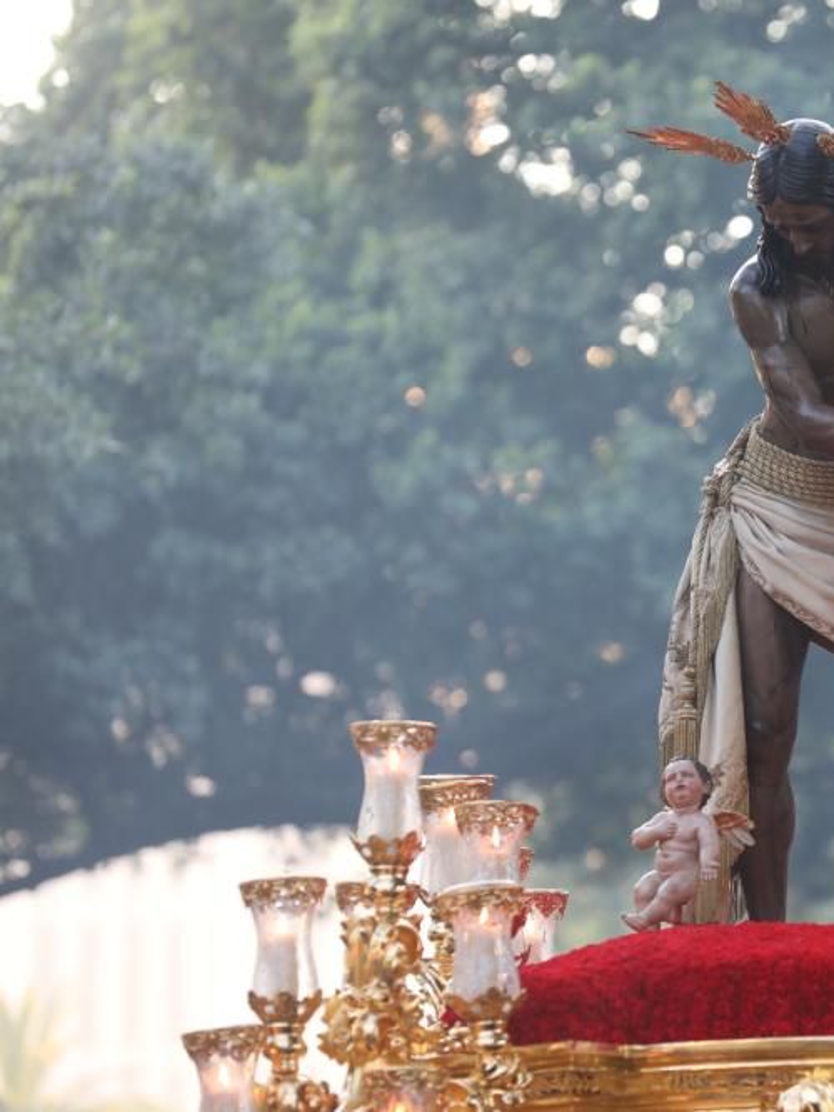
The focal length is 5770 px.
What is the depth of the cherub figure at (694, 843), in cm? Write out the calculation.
Edge pixels: (708, 770), (629, 928)
Real size ≈ 36.9 cm
Apparent size = sqrt((708 - 629)^2 + (928 - 770)^2) = 177 px
Depth = focal length * real size / apparent size = 5770 * 36.9 / 177 = 1202.9 cm
